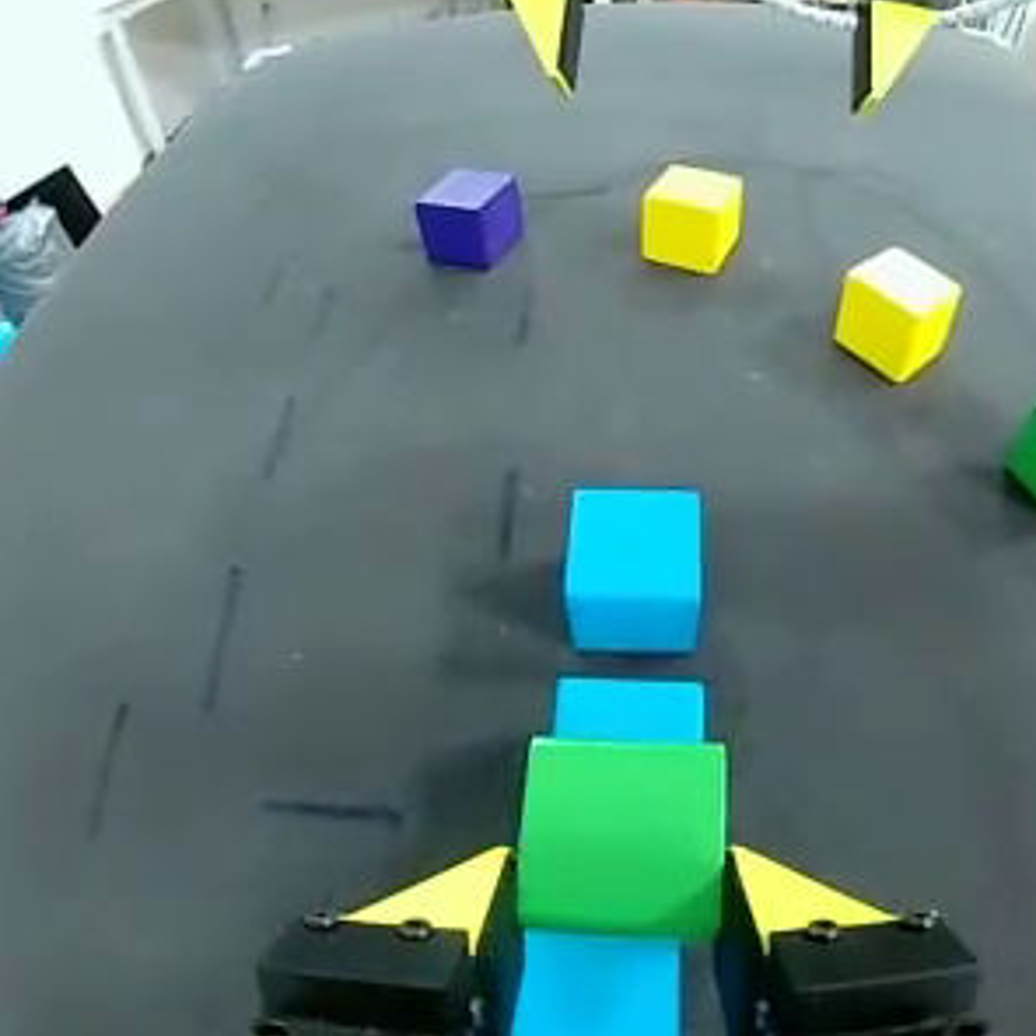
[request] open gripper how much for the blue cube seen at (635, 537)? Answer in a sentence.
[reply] I'd say 30 millimeters.
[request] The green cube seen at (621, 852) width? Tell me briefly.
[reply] Maybe 29 millimeters.
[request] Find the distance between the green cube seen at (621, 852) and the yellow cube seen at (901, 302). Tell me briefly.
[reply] Close to 191 millimeters.
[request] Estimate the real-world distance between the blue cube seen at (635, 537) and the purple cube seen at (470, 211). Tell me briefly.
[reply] Close to 163 millimeters.
